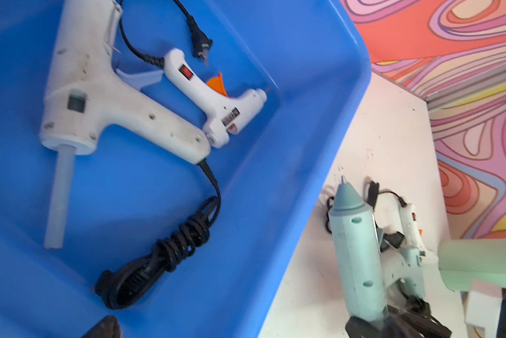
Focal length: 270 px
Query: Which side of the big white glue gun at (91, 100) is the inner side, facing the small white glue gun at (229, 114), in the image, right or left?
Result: Right.
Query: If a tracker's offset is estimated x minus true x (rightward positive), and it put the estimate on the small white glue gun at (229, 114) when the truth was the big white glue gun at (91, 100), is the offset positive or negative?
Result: Positive.
